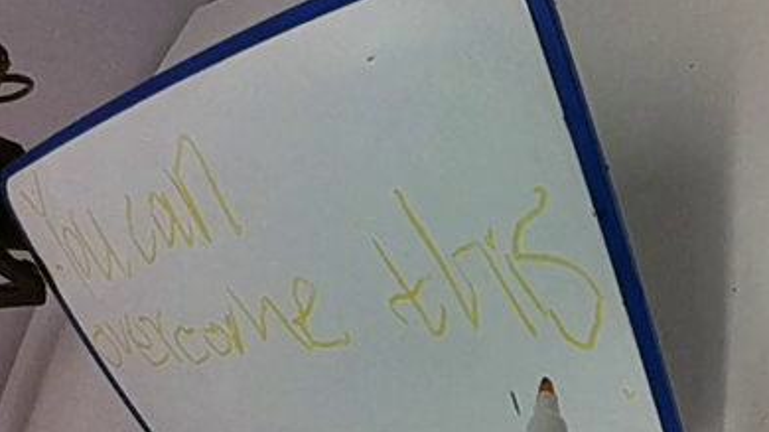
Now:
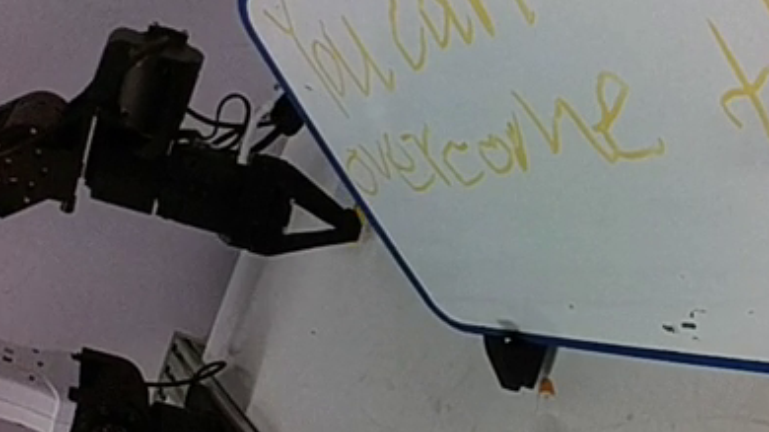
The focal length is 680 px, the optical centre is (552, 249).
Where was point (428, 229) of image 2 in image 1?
[167, 400]
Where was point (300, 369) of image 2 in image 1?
out of view
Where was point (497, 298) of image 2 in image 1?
out of view
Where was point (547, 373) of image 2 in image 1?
out of view
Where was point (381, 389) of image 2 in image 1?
out of view
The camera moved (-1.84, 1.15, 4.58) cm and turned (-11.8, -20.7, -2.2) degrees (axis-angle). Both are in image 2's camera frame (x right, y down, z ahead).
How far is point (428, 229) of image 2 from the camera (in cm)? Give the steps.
Same point in image 1: (167, 400)
Lens distortion: too large to triangulate
Depth ≈ 32.1 cm
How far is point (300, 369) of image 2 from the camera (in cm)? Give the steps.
Same point in image 1: out of view, so can't triangulate
Depth ≈ 53.1 cm
